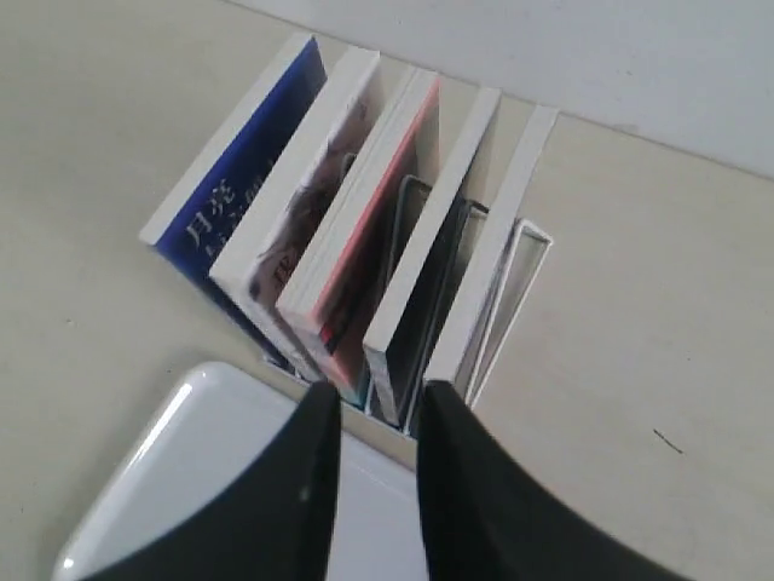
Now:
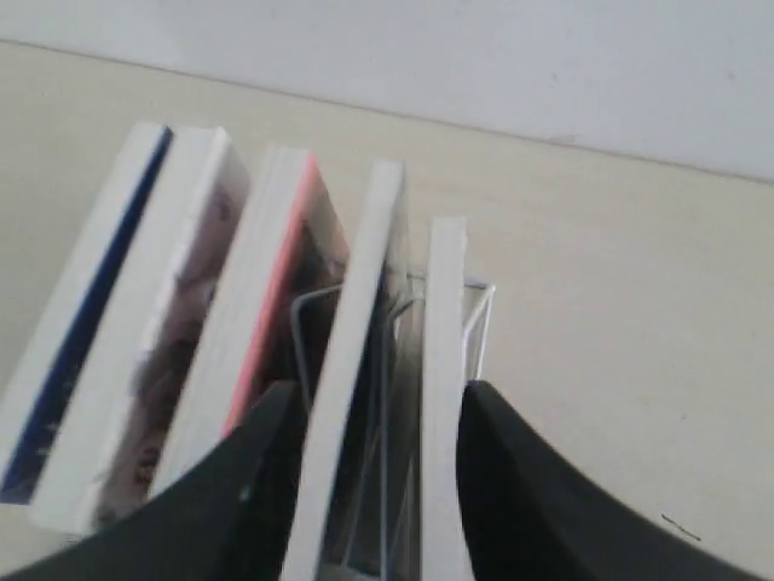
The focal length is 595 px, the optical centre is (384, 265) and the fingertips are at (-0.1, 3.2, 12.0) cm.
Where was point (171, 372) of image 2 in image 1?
[309, 211]
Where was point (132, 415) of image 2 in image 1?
[285, 226]
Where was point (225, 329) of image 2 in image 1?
[353, 191]
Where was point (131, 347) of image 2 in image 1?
[295, 179]
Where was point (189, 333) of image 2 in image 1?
[327, 188]
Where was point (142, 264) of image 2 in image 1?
[312, 125]
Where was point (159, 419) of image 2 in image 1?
[295, 239]
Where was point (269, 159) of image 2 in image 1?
[408, 74]
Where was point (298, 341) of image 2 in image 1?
[398, 208]
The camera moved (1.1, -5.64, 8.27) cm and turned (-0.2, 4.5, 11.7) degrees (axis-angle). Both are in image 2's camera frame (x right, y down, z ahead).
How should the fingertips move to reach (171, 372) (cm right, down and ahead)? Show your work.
Same point in image 1: (309, 211)
Lens distortion: small
With the camera's turn undone = (309, 211) rotated by (0.2, -4.5, -11.7) degrees = (251, 230)
Disparity in y = 230 - 372 = -142 px
Pixels from centre = 230 - 265 = -35 px
Depth = (focal length · move down - pixels from centre · move ahead) / disparity = (595 · (-5.64) - (-35) · 8.27) / (-142) = (-3355.8 - (-289.45)) / (-142) = -3066.35 / (-142) = 21.6 cm
Right of the camera = (x - centre x) · depth / focal length = (171 - 384) · 21.6 / 595 = -7.7 cm
Down from the camera = (y - centre y) · depth / focal length = (372 - 265) · 21.6 / 595 = 3.9 cm
From the fingertips = (right, down, depth) - fingertips = (-7.7, 3.9, 21.6) - (-0.1, 3.2, 12.0) = (-7.6, 0.7, 9.6) cm
Between the fingers? no
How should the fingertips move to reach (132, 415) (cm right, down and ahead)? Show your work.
Same point in image 1: (285, 226)
Lens distortion: small
With the camera's turn undone = (285, 226) rotated by (0.2, -4.5, -11.7) degrees = (230, 249)
Disparity in y = 249 - 415 = -166 px
Pixels from centre = 249 - 265 = -16 px
Depth = (focal length · move down - pixels from centre · move ahead) / disparity = (595 · (-5.64) - (-16) · 8.27) / (-166) = (-3355.8 - (-132.32)) / (-166) = -3223.48 / (-166) = 19.4 cm
Right of the camera = (x - centre x) · depth / focal length = (132 - 384) · 19.4 / 595 = -8.2 cm
Down from the camera = (y - centre y) · depth / focal length = (415 - 265) · 19.4 / 595 = 4.9 cm
From the fingertips = (right, down, depth) - fingertips = (-8.2, 4.9, 19.4) - (-0.1, 3.2, 12.0) = (-8.1, 1.7, 7.4) cm
Between the fingers? no
